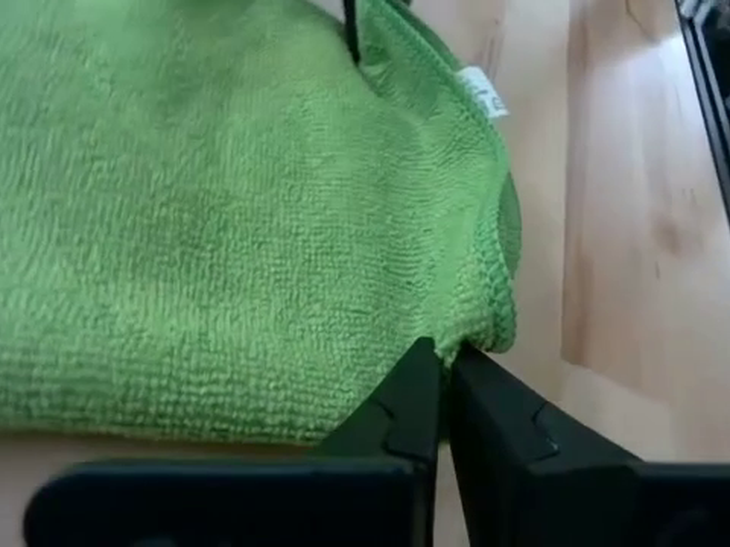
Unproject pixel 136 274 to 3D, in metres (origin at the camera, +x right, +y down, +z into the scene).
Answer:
(-0.047, 0.000, 0.105)

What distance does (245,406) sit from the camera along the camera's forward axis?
0.100 m

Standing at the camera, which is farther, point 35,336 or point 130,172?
point 130,172

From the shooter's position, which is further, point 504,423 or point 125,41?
point 125,41

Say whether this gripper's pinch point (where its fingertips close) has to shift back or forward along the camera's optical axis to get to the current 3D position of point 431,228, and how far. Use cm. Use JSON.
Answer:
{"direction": "forward", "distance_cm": 2.6}

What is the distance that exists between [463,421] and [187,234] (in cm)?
7.2

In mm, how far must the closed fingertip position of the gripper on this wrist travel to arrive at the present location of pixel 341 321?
27

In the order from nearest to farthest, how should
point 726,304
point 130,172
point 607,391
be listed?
1. point 130,172
2. point 607,391
3. point 726,304

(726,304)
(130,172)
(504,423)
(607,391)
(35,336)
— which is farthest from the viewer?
(726,304)

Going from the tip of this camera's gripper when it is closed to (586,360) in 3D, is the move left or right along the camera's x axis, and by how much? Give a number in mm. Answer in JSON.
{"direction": "right", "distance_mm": 48}

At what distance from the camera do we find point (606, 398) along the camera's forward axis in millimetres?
139

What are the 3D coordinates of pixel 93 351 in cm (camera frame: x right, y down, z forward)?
(-5.0, 1.5, 9.5)

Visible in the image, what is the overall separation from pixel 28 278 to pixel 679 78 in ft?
1.080

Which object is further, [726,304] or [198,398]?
[726,304]

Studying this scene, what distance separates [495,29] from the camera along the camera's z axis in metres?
0.217

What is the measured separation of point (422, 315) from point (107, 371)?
0.067 meters

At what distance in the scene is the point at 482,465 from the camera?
73 mm

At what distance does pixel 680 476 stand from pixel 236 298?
0.092m

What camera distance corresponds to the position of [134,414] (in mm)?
94

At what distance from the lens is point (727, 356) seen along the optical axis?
0.170 m

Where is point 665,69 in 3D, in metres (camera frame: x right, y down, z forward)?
(0.177, -0.121, 0.275)

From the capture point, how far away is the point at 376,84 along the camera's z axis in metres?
0.158

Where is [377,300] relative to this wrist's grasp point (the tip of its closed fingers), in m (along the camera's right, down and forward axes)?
(-0.016, -0.014, 0.012)

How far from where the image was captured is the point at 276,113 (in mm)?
139

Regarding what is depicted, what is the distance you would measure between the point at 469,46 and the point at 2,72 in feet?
0.523

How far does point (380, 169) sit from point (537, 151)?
0.079 metres

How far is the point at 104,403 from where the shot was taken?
9.3 cm
